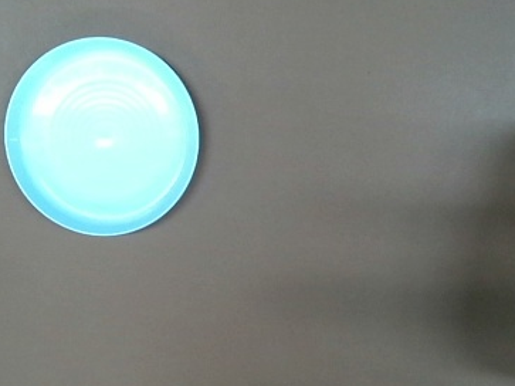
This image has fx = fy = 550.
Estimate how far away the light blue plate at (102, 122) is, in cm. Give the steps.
Real size ≈ 18.6 cm
Edge pixels: (101, 37), (101, 234)
Size in pixels = 234 − 37 = 197 px
Depth = focal length × real size ÷ size in pixels = 550 × 18.6 ÷ 197 = 51.9 cm
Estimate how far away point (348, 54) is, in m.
0.515
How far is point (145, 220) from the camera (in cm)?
53.5
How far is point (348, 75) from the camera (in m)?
0.518
